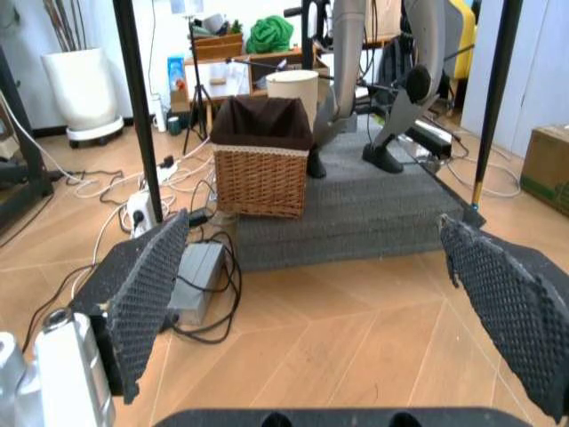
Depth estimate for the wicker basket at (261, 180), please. 928 mm from the camera.
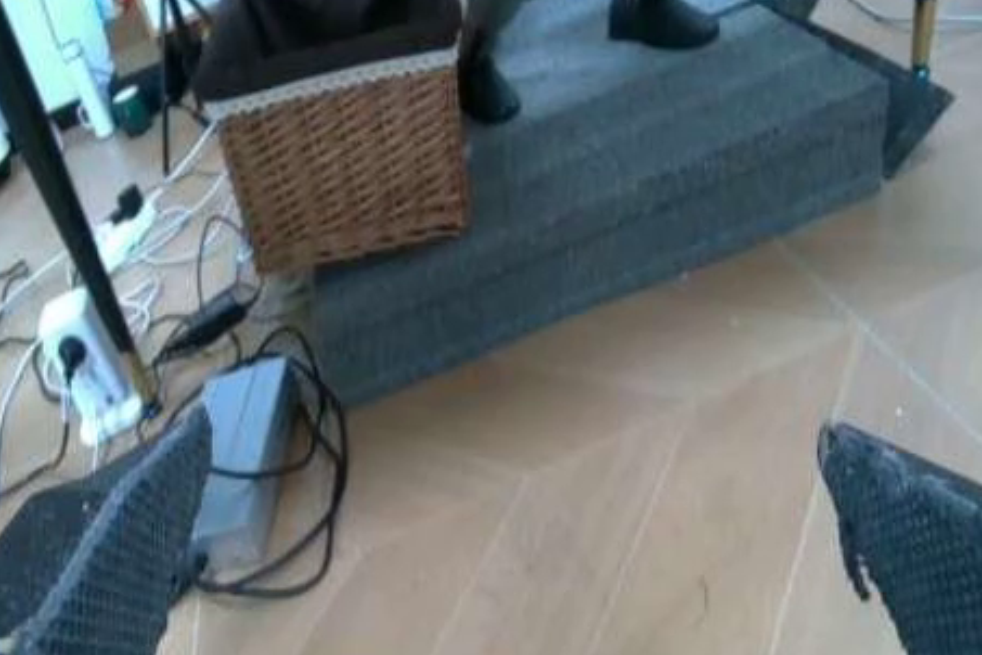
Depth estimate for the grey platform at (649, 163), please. 909 mm from the camera.
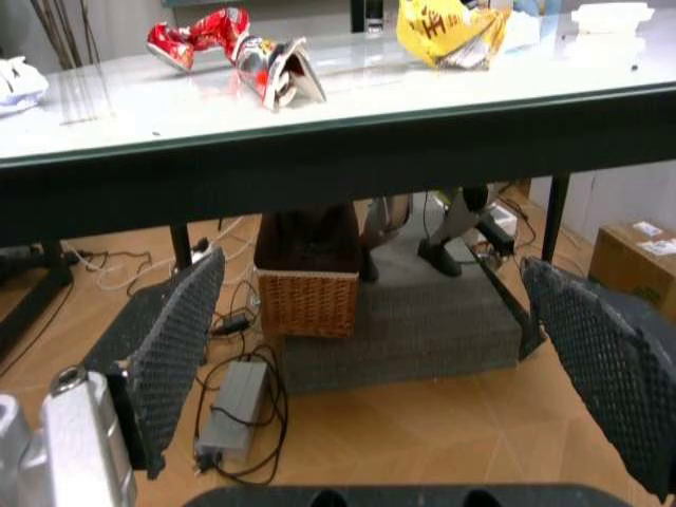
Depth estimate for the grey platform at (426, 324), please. 1113 mm from the camera.
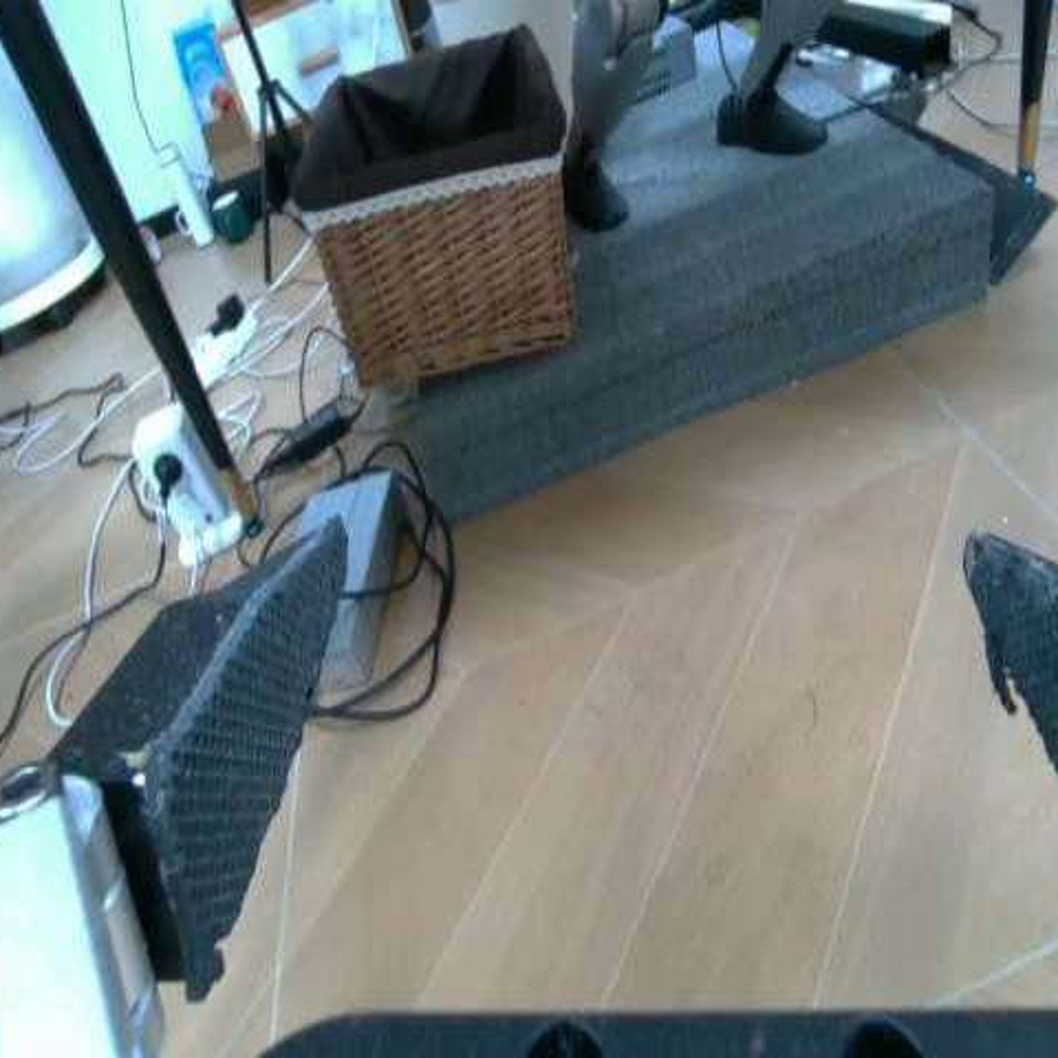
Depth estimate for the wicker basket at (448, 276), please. 862 mm from the camera.
